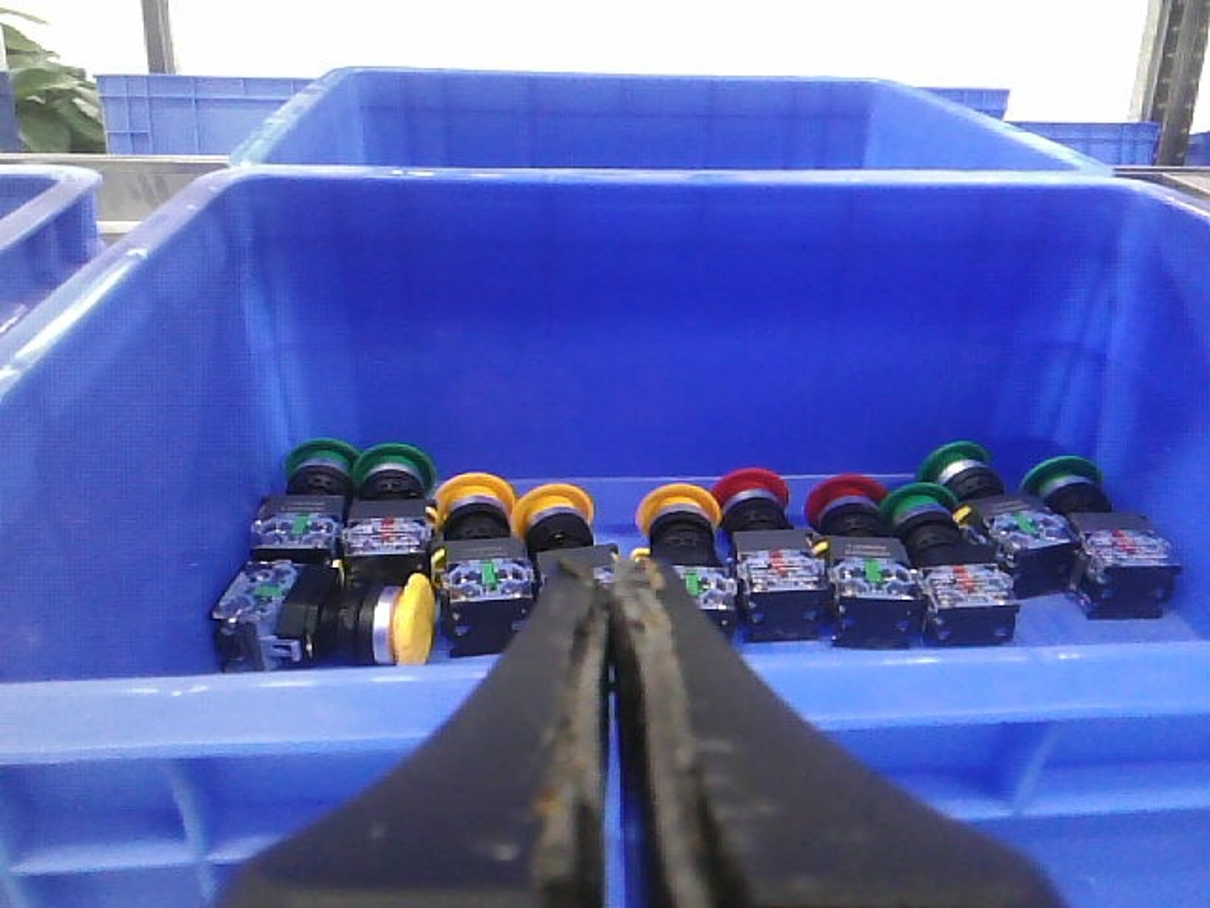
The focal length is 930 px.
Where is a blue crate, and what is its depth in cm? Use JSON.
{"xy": [388, 118], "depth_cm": 69.6}
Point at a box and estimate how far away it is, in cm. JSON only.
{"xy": [48, 203], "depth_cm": 35.5}
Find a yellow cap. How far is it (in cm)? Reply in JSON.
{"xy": [677, 492], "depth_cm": 42.0}
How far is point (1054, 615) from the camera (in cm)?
40.4
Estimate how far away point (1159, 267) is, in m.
0.413
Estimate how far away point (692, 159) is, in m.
0.724
